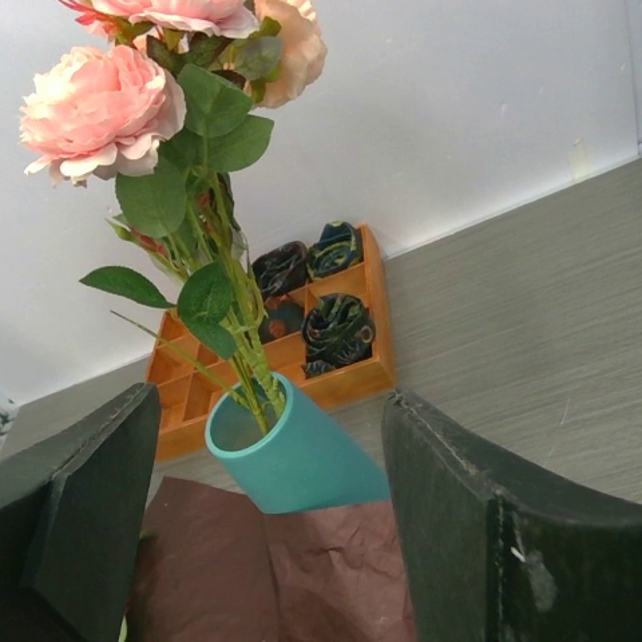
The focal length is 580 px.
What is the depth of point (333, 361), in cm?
62.2
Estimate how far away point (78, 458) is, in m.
0.094
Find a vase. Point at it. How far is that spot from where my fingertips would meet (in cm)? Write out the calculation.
Where the fingertips would meet: pixel (266, 399), depth ≈ 14.9 cm
Vase: pixel (302, 468), depth ≈ 37.5 cm
Ahead = object depth − fingertip depth = 37.5 − 14.9 = 22.6 cm
Right of the fingertips ≈ 1.9 cm
Down from the fingertips ≈ 7.3 cm
Straight-line distance = √(ahead² + right² + down²) = √(22.6² + 1.9² + 7.3²) = 23.8 cm
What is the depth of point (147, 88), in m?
0.247
